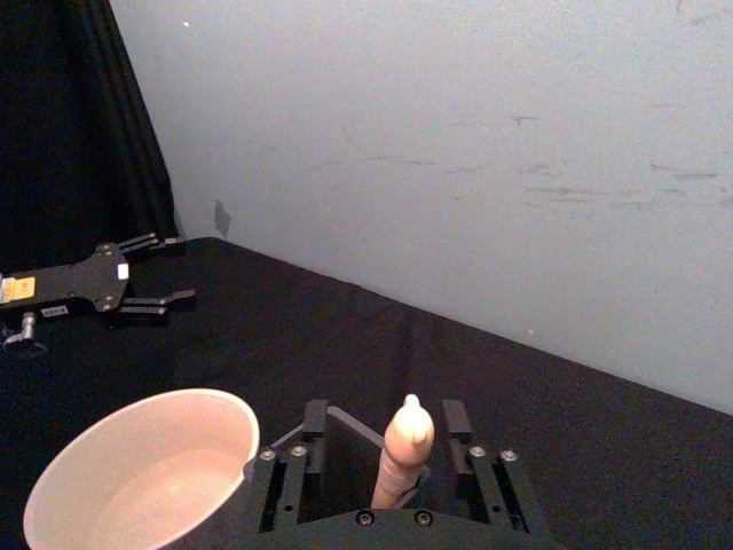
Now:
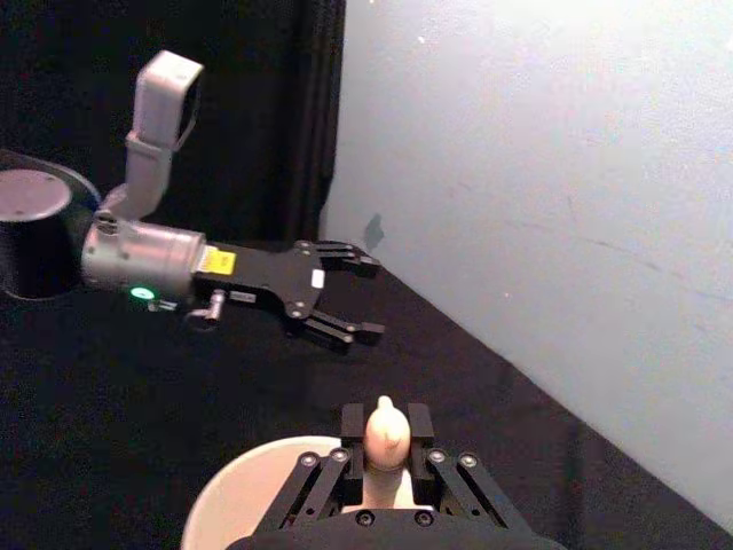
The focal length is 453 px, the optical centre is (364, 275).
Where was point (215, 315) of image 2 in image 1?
[29, 335]
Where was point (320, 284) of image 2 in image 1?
[126, 275]
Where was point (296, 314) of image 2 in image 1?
[106, 307]
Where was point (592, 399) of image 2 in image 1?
[420, 289]
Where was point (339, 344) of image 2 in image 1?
[158, 318]
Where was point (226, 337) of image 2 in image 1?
[86, 356]
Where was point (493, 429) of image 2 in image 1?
[340, 342]
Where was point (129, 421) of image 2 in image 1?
out of view
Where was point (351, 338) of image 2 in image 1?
[164, 309]
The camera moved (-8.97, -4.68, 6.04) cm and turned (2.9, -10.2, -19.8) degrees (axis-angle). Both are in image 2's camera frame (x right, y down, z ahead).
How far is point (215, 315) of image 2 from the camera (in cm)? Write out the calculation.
Same point in image 1: (29, 335)
Lens distortion: small
Corrected for the turn = (29, 335) rotated by (-2.9, 10.2, 19.8) degrees = (135, 258)
Shift in x = 135 - 215 = -80 px
Pixels from centre = 135 - 364 = -229 px
Depth = (focal length * move right - pixels from centre * move ahead) / shift = (453 * (-8.97) - (-229) * 6.04) / (-80) = (-4063.41 - (-1383.16)) / (-80) = -2680.25 / (-80) = 33.5 cm
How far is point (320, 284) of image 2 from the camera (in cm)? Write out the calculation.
Same point in image 1: (126, 275)
Lens distortion: small
Corrected for the turn = (126, 275) rotated by (-2.9, 10.2, 19.8) degrees = (229, 235)
Shift in x = 229 - 320 = -91 px
Pixels from centre = 229 - 364 = -135 px
Depth = (focal length * move right - pixels from centre * move ahead) / shift = (453 * (-8.97) - (-135) * 6.04) / (-91) = (-4063.41 - (-815.4)) / (-91) = -3248.01 / (-91) = 35.7 cm
